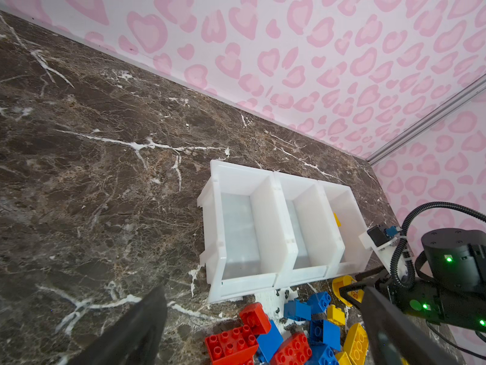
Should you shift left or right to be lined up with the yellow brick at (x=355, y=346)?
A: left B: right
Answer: B
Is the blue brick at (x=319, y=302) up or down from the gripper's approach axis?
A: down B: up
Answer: A
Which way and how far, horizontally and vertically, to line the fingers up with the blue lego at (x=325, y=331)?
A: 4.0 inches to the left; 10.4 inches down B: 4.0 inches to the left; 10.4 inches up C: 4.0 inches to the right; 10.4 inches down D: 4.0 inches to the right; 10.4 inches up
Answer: C
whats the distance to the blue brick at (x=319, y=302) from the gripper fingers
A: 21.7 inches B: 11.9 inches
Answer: B
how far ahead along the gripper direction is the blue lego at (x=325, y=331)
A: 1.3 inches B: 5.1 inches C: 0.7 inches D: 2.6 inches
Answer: B
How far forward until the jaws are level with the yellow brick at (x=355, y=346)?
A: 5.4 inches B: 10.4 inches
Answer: A
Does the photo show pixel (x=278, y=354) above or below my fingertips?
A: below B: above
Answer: A
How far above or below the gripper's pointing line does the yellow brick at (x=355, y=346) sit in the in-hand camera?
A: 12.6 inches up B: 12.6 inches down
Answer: B
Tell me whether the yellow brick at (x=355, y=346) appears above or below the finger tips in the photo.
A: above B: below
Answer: B
